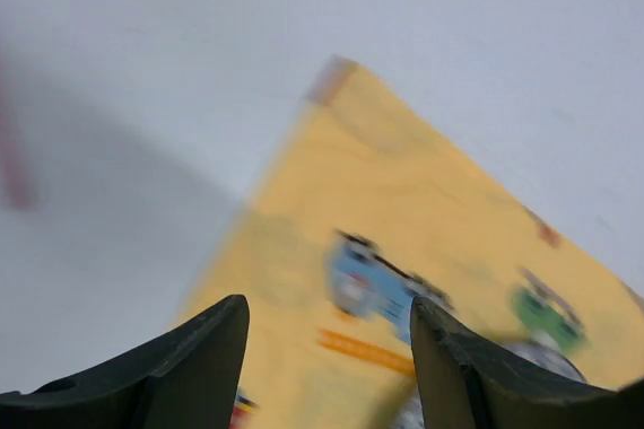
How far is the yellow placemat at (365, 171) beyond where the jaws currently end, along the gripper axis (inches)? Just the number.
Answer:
6.5
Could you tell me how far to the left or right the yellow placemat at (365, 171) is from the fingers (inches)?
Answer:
right 0.8
